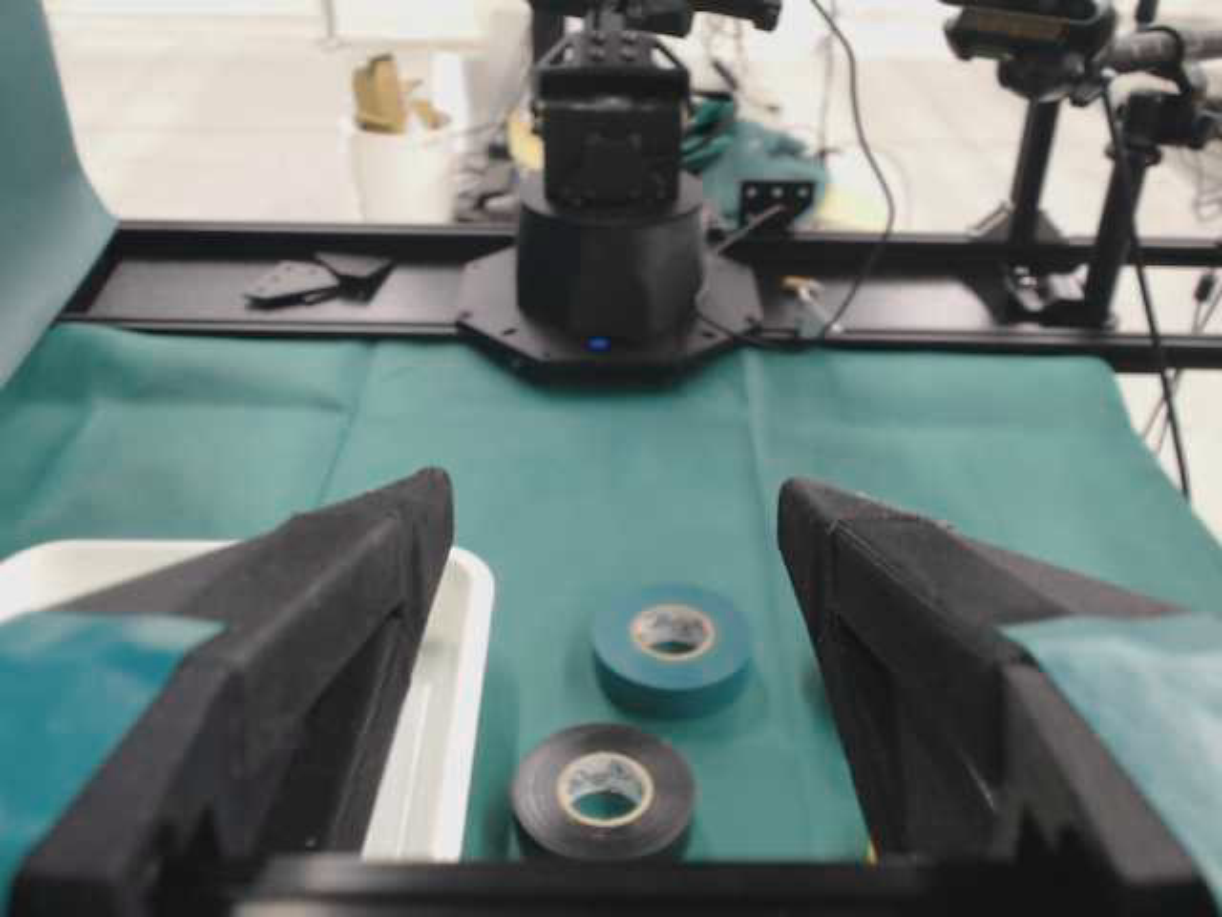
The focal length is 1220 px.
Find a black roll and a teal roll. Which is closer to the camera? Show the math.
Black roll: pixel (552, 795), depth ~ 47.2 cm
Teal roll: pixel (722, 661), depth ~ 53.8 cm
Depths: 47.2 < 53.8
Closer to the camera: black roll
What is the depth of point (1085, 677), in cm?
9.2
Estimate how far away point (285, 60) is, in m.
3.82
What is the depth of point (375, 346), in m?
0.84
